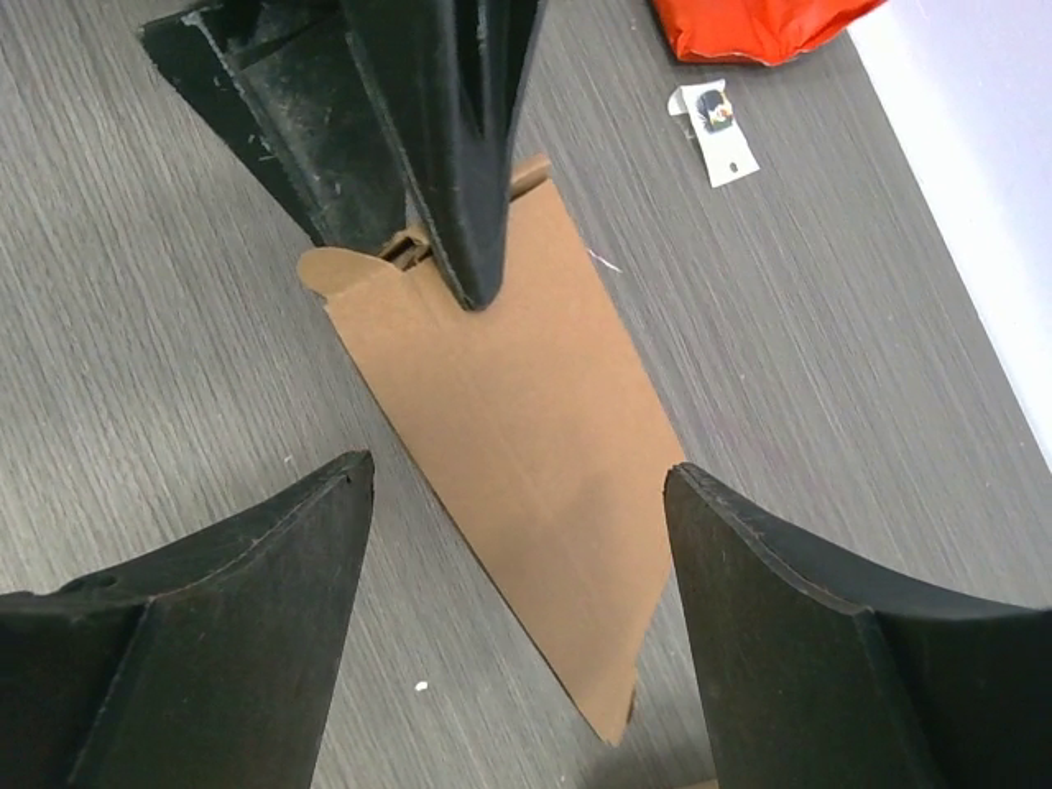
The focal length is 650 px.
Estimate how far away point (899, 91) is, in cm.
52.3
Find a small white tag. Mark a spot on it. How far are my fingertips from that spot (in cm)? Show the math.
Where the fingertips would meet: at (516, 471), depth ~ 14.9 cm
Small white tag: at (725, 147), depth ~ 42.8 cm
Forward = object depth - fingertip depth = 42.8 - 14.9 = 27.9 cm
Right of the fingertips ~ 13.5 cm
Down from the fingertips ~ -18.3 cm
Total distance = sqrt(forward**2 + right**2 + down**2) = sqrt(27.9**2 + 13.5**2 + (-18.3)**2) = 36.0 cm
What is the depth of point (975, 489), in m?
0.462
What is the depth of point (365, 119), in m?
0.160
